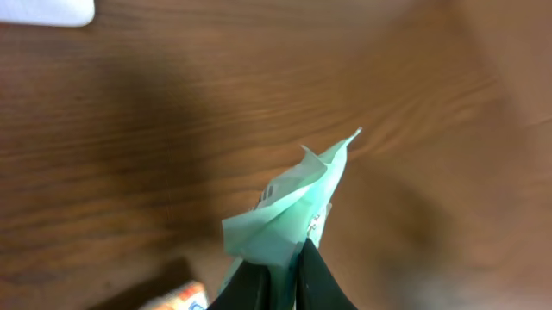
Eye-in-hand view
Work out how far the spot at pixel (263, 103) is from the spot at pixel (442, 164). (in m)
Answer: 0.298 m
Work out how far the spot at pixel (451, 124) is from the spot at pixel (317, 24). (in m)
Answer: 0.284 m
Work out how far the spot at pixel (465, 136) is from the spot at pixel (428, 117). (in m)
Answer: 0.097 m
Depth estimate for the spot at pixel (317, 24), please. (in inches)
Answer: 15.2 in
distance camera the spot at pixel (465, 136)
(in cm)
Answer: 48.1 cm
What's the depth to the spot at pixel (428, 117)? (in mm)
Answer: 444 mm
